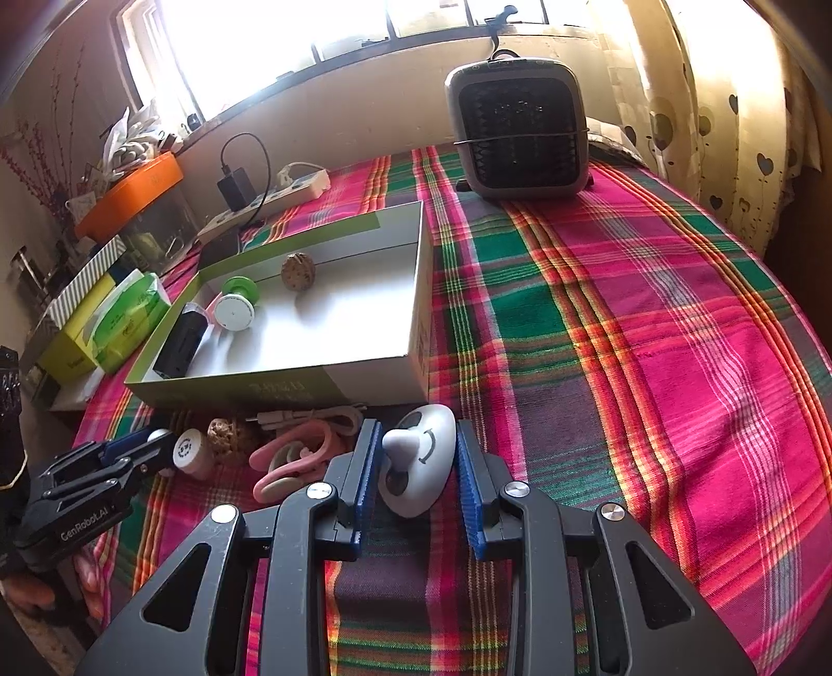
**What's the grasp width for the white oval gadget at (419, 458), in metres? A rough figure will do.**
Approximately 0.02 m

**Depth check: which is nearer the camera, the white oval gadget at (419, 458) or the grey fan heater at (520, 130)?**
The white oval gadget

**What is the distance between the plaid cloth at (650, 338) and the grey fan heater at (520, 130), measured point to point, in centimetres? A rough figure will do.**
Approximately 19 cm

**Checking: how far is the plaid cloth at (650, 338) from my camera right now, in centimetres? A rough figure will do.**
Approximately 14 cm

